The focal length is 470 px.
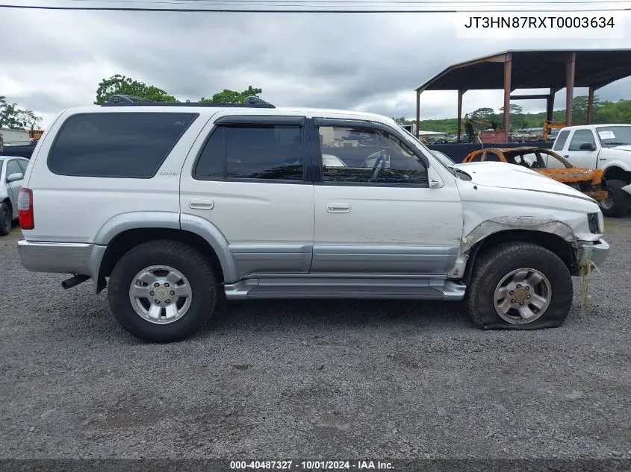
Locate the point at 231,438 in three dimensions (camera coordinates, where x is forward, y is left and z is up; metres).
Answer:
(2.66, 0.47, -1.15)

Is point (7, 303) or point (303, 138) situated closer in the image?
point (303, 138)

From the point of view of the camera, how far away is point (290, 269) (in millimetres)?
4016

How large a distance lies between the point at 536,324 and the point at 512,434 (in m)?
1.73

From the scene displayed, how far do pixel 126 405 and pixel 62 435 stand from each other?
0.40 meters

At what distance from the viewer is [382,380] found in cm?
331

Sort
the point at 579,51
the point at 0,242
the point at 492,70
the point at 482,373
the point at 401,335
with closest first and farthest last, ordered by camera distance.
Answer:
the point at 482,373 → the point at 401,335 → the point at 0,242 → the point at 579,51 → the point at 492,70

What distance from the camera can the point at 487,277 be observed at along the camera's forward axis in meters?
4.04

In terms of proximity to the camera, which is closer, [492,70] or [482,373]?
[482,373]

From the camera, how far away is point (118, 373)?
3.45 meters

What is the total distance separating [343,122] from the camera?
13.2ft

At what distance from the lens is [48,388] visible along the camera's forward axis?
10.7ft

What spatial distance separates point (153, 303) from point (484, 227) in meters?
2.85

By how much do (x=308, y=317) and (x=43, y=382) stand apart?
7.38 feet

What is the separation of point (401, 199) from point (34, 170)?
2.99 meters

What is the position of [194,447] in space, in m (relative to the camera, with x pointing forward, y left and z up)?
(2.60, 0.67, -1.17)

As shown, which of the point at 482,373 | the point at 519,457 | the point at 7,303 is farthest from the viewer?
the point at 7,303

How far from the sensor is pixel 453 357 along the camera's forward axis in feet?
12.0

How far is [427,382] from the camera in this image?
3283 mm

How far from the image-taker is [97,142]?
12.8 feet

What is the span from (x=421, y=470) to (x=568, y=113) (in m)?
19.0

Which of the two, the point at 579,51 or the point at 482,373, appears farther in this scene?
the point at 579,51

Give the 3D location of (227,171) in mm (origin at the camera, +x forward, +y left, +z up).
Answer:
(3900, 731, 532)
